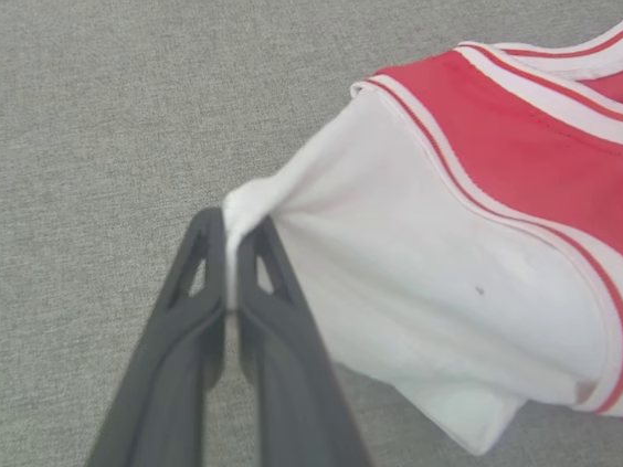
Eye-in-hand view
Q: How far away from the viewer does point [114, 20] sit? (in inches)
A: Approximately 10.9 inches.
Q: What depth would a depth sensor at the camera report for point [622, 82]? (in inches)
A: Point [622, 82] sits about 10.8 inches away.
Q: Estimate the distance from the camera to point [273, 120]. (in inches)
A: 9.9 inches, roughly.
Q: Could you tell me how far apart point [521, 72] and point [299, 85] really are? (in inches)
A: Roughly 4.2 inches.
Q: What is the distance between the camera and point [181, 0]? (in inches)
A: Estimated at 11.3 inches.
Q: What's the camera depth reading for point [299, 85]? (in inches)
A: Approximately 10.3 inches.
Q: Looking at this photo, what's the depth of point [521, 72]? (in inches)
A: 10.3 inches from the camera.
